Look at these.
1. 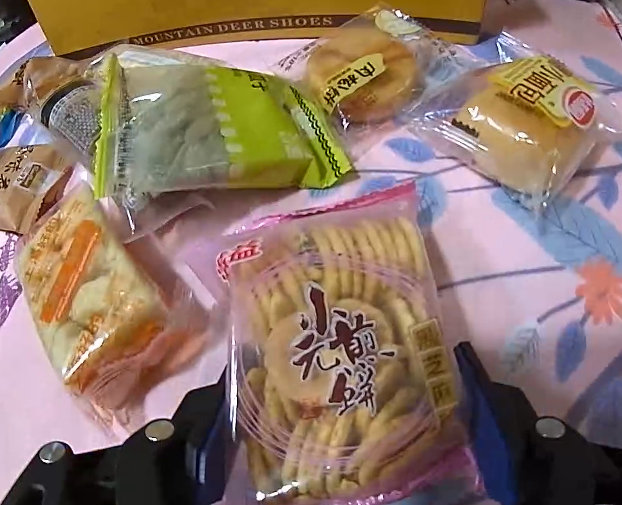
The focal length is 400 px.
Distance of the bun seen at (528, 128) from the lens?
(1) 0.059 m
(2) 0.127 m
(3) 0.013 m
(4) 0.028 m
2
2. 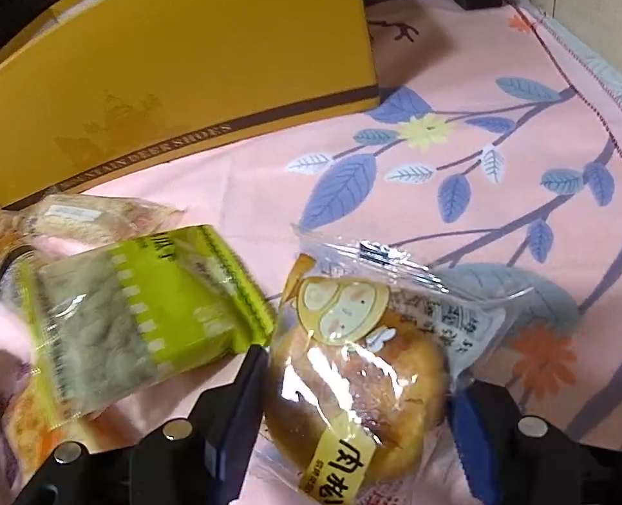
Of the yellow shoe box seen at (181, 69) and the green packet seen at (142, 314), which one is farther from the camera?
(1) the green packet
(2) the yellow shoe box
2
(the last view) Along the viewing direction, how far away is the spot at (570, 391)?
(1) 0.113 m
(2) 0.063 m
1
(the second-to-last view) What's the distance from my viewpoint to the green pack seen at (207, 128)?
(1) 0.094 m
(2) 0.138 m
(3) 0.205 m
2
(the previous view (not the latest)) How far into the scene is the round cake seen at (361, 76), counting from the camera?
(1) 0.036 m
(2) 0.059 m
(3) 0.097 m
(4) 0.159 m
4
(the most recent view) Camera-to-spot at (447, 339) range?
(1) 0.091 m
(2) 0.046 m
1
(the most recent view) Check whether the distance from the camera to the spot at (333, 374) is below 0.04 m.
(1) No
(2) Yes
1
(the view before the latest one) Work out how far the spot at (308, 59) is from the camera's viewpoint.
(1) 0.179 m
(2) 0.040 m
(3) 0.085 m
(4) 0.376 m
1
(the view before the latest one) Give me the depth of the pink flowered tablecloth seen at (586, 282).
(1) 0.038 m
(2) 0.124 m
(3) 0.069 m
2
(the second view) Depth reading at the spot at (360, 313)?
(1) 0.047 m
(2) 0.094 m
2
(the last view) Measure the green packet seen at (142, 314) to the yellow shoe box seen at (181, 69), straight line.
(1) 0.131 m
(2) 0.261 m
1
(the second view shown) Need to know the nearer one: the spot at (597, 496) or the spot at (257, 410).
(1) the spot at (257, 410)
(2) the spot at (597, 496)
2
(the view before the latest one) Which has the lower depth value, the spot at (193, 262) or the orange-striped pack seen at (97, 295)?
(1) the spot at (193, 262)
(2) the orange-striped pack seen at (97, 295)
2
